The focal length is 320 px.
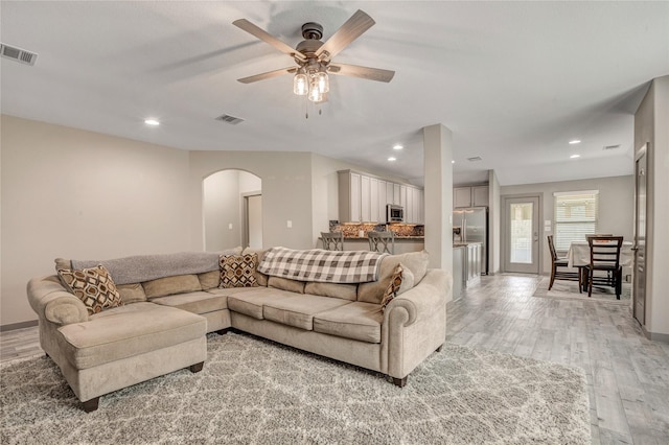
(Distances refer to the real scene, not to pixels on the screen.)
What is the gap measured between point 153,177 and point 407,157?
444 centimetres

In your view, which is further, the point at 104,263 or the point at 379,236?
the point at 379,236

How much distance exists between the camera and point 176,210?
5.36m

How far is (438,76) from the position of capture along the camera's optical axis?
2.94 metres

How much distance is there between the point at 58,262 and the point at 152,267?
778 mm

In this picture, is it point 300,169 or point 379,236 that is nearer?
point 379,236

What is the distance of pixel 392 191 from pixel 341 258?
4548 millimetres

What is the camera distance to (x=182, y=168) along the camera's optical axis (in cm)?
546

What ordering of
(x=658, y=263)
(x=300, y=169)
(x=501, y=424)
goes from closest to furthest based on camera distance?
(x=501, y=424) → (x=658, y=263) → (x=300, y=169)

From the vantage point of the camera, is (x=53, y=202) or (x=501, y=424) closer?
(x=501, y=424)

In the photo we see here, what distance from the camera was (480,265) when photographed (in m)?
7.50

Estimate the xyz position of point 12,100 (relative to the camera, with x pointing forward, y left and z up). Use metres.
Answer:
(3.38, 3.36, 1.27)

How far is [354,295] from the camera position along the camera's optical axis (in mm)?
3186

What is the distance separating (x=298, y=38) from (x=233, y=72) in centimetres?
80

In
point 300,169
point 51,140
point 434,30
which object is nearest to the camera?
point 434,30

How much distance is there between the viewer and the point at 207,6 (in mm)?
2002

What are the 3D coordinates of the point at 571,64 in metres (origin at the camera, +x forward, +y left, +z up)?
(2.74, -2.00, 1.34)

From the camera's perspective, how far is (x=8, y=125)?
378 centimetres

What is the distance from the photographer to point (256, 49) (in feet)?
8.23

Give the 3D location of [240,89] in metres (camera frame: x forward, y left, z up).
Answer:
(3.21, 0.93, 1.32)

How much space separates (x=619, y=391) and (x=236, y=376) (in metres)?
2.74

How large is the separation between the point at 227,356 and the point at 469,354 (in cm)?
214

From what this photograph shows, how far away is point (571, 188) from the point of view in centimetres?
770
